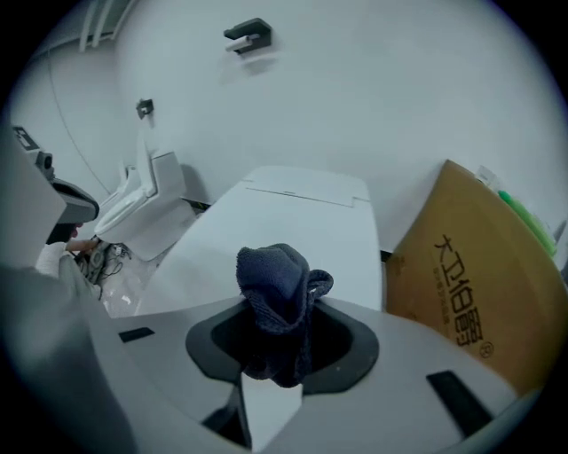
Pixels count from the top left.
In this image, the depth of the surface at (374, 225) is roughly 0.254 m.
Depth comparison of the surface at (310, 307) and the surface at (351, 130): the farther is the surface at (351, 130).
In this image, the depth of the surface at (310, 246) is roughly 0.225 m.
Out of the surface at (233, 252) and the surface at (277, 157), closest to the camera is the surface at (233, 252).
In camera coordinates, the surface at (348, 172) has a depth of 0.519 m.
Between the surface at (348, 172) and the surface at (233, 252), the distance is 0.543 m.
